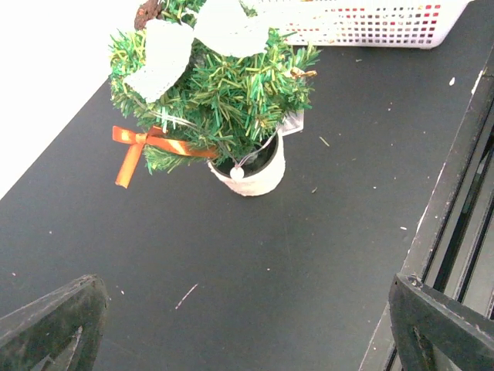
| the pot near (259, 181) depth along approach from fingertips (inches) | 11 |
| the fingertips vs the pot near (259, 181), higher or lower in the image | lower |
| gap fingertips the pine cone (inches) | 9 |
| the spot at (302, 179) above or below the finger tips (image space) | above |
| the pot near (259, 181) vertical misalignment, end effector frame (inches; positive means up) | -4 |
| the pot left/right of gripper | right |
